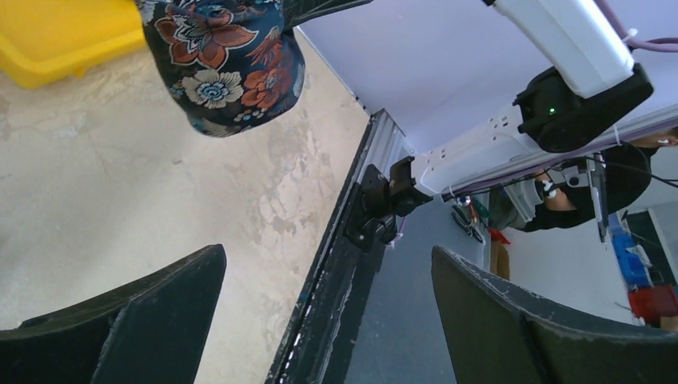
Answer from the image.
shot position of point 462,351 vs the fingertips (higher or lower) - lower
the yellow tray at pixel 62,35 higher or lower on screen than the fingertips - higher
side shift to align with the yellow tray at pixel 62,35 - 31.4 cm left
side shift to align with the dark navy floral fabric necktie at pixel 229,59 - 4.1 cm left
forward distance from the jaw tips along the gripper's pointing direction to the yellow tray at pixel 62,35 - 31.4 cm
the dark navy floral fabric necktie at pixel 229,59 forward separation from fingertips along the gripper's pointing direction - 5.8 cm
